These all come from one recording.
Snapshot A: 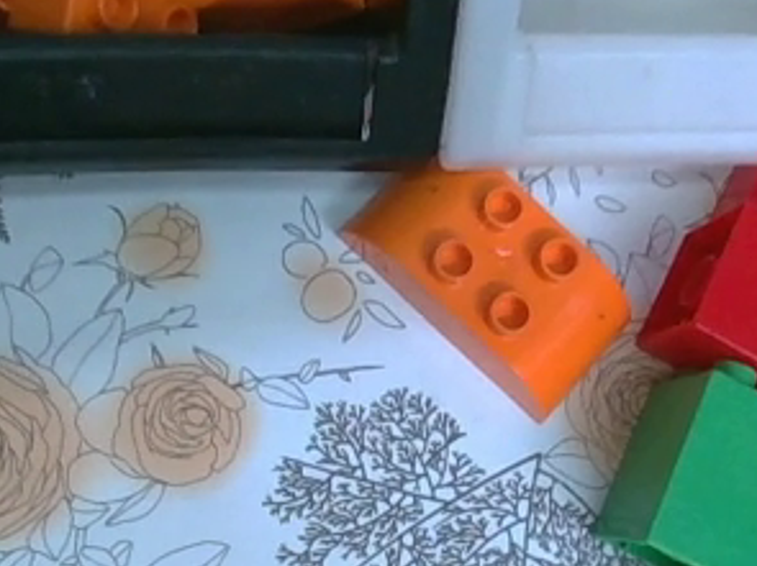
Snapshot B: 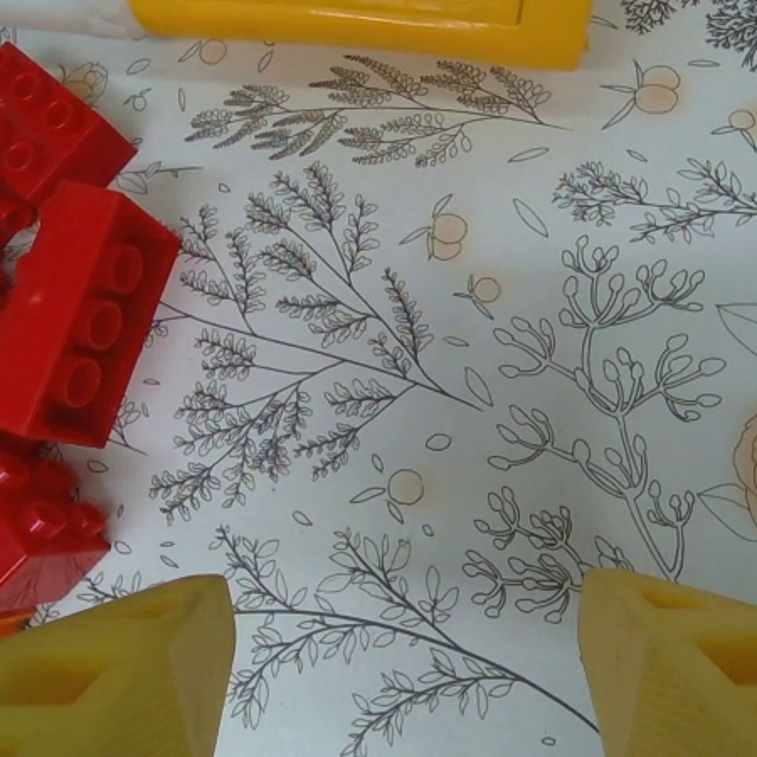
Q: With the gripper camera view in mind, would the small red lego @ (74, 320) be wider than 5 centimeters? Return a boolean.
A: False
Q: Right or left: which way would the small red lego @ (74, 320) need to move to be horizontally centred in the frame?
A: right
